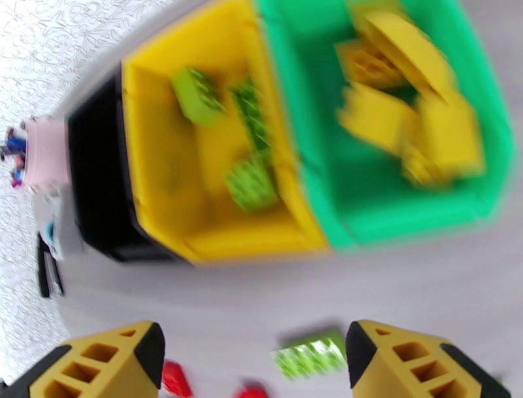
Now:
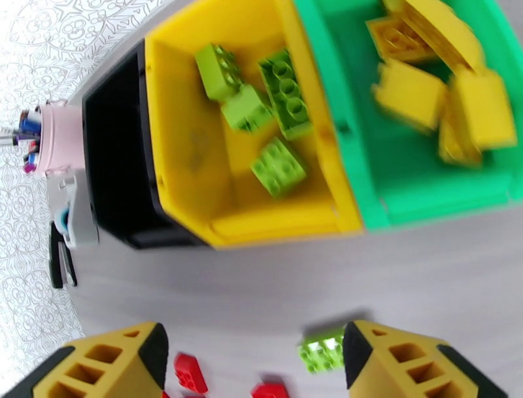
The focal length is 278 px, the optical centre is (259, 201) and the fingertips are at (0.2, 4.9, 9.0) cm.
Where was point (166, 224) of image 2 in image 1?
[146, 240]
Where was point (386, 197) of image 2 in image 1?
[351, 218]
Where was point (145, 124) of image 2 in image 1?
[123, 147]
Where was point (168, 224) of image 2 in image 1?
[148, 241]
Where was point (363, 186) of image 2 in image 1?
[325, 210]
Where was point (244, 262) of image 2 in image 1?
[221, 275]
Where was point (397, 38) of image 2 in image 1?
[365, 60]
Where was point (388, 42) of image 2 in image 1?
[355, 65]
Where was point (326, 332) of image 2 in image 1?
[299, 340]
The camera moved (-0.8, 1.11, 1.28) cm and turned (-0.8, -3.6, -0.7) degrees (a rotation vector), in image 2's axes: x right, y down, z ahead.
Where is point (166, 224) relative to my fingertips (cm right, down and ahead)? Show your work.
Same point in image 1: (146, 240)
Lens distortion: too large to triangulate
Depth by eye ~ 23.3 cm
Right of the camera ~ -8.2 cm
Down from the camera ~ 2.0 cm
From the fingertips = (right, down, depth) - fingertips = (-8.2, 2.0, 23.3) - (0.2, 4.9, 9.0) = (-8.4, -2.9, 14.3) cm
Would the fingertips close on that exact spot? no
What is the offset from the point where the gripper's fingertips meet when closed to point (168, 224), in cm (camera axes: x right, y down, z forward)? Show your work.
Same point in image 1: (148, 241)
Lens distortion: too large to triangulate
Depth by eye ~ 23.3 cm
Right of the camera ~ -8.0 cm
Down from the camera ~ 2.0 cm
From the fingertips = (right, down, depth) - fingertips = (-8.0, 2.0, 23.3) - (0.2, 4.9, 9.0) = (-8.2, -2.9, 14.3) cm
Would the fingertips close on that exact spot? no
